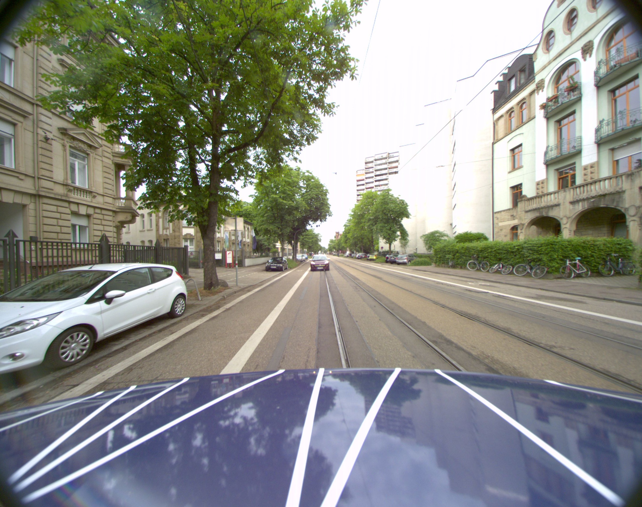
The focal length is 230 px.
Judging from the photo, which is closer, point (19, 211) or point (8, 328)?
point (8, 328)

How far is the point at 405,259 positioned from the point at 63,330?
28.4m

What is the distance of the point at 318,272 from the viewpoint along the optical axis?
1942cm

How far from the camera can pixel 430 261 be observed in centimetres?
2697

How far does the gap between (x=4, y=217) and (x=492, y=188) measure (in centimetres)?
3544

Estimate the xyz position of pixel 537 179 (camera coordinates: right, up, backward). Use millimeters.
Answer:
(16705, 5912, -17509)

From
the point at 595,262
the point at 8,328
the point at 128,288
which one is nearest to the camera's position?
the point at 8,328

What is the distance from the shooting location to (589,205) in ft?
42.0

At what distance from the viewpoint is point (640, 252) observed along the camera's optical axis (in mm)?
7971

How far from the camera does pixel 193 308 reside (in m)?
7.47

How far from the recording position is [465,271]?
653 inches

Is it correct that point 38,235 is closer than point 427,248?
Yes

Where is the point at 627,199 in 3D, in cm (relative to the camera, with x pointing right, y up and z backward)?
(1522, 281, -1123)

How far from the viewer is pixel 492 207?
899 inches

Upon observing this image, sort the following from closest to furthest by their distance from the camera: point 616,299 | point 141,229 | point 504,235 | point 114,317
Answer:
1. point 114,317
2. point 616,299
3. point 504,235
4. point 141,229

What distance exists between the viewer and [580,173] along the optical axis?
1475 cm

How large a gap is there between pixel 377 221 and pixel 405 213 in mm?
6124

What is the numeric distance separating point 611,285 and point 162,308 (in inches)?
627

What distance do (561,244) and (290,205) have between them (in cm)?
2089

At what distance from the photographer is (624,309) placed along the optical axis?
20.4 ft

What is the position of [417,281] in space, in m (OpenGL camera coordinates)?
(5.19, -1.37, -12.23)

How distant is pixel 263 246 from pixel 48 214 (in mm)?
40422

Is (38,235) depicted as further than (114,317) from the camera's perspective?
Yes
